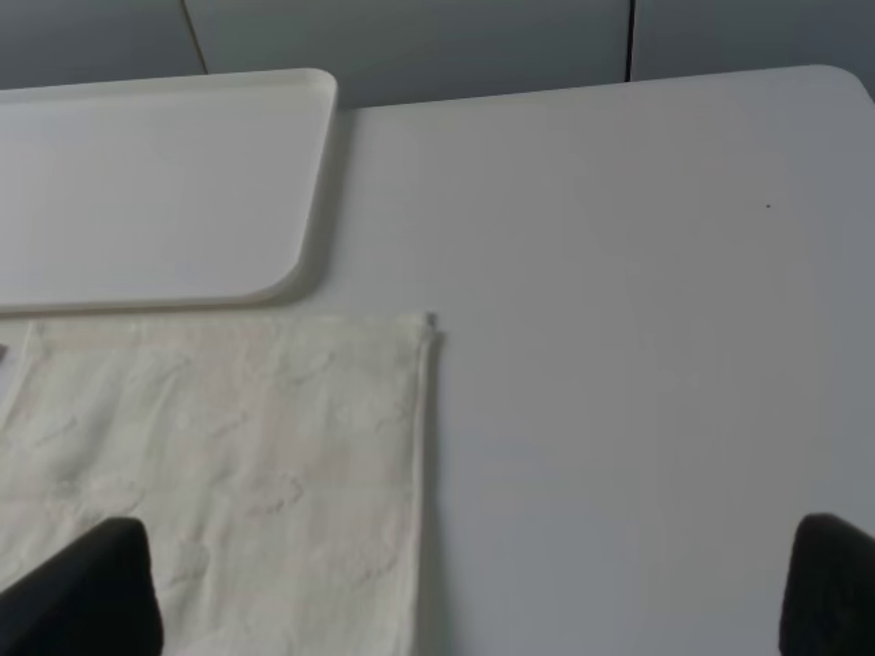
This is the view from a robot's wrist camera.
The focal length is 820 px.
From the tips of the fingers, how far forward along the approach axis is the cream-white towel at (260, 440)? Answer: Approx. 30.2 cm.
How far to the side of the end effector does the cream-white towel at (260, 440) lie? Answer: 10.1 cm to the left.
